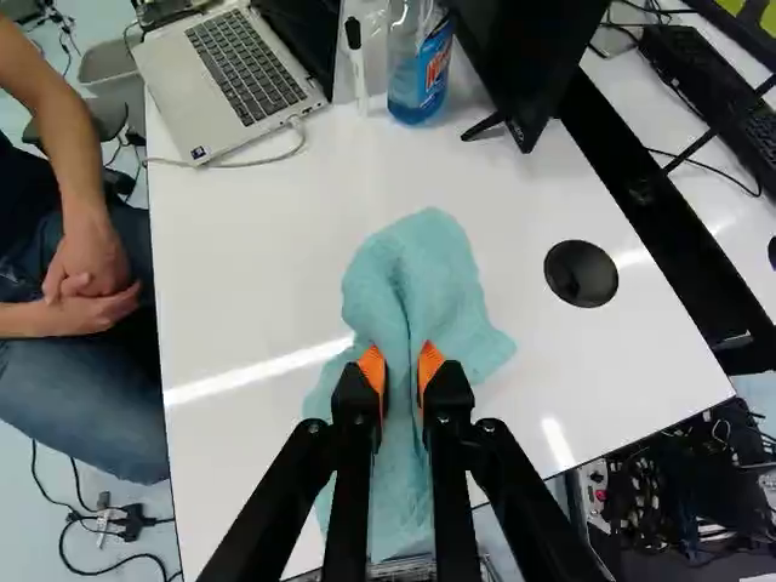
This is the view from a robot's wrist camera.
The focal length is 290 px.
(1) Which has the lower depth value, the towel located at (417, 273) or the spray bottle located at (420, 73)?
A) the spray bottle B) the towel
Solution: B
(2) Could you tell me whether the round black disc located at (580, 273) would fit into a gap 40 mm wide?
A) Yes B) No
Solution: B
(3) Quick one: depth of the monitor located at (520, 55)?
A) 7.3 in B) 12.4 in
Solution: B
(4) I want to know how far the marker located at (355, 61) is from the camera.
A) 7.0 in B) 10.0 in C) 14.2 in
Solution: C
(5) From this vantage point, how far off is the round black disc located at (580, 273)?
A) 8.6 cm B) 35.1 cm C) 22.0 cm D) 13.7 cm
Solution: B
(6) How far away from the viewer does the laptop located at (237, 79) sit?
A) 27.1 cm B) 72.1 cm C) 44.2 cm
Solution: C
